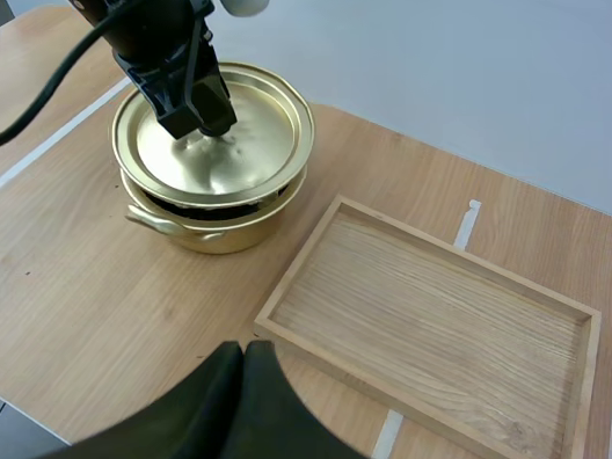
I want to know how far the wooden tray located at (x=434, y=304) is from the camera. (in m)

I'd say 0.401 m.

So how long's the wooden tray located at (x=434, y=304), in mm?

I'd put the wooden tray located at (x=434, y=304) at 259 mm.

